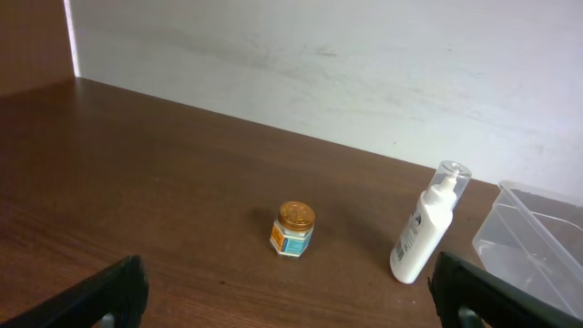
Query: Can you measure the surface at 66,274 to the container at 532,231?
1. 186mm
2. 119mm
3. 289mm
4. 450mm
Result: 4. 450mm
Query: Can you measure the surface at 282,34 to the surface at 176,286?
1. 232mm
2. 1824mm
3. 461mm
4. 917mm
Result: 3. 461mm
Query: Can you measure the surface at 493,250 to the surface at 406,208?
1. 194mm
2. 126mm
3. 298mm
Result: 2. 126mm
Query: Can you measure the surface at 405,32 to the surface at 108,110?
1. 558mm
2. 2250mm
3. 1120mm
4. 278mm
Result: 1. 558mm
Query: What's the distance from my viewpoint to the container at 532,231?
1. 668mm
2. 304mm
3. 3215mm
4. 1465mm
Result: 2. 304mm
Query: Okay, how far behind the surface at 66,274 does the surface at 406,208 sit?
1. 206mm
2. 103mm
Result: 1. 206mm
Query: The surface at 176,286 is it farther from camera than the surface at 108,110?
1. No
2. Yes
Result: 1. No
